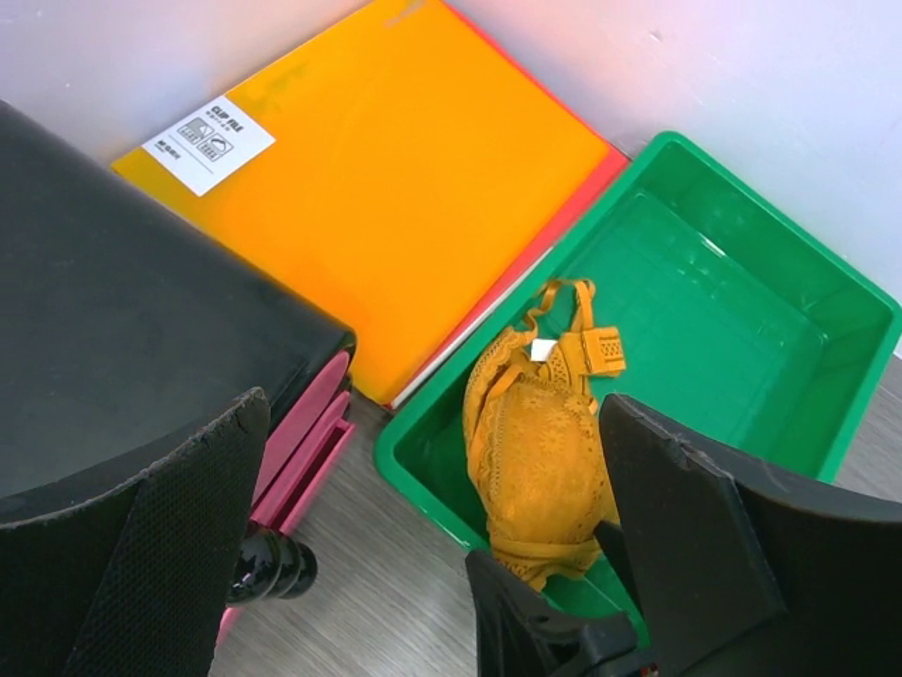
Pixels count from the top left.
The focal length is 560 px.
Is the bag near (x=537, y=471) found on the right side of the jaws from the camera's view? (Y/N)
Y

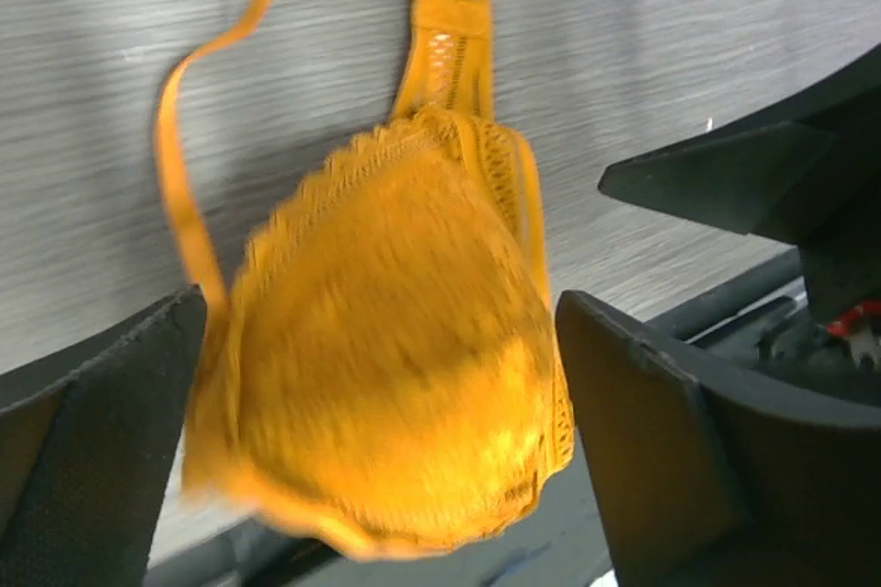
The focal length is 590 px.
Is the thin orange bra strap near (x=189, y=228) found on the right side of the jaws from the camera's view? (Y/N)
N

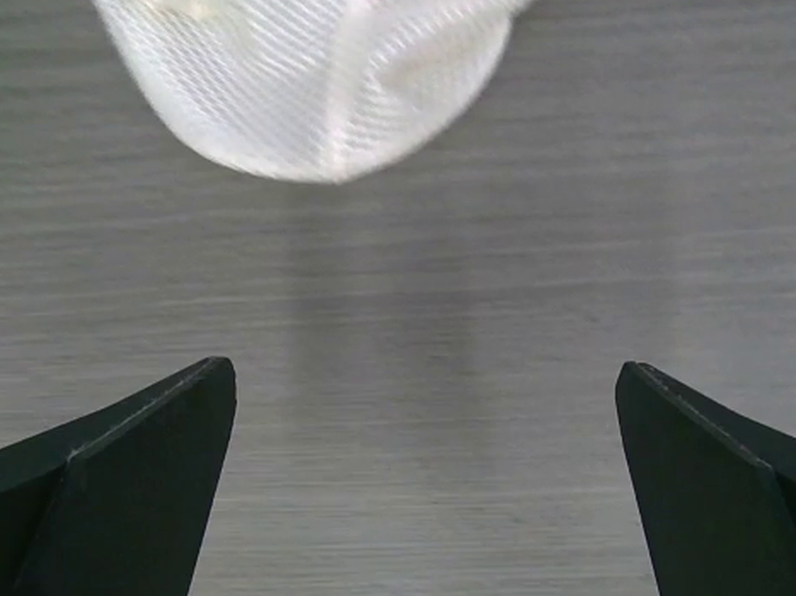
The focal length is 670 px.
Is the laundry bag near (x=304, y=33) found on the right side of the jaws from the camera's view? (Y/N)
N

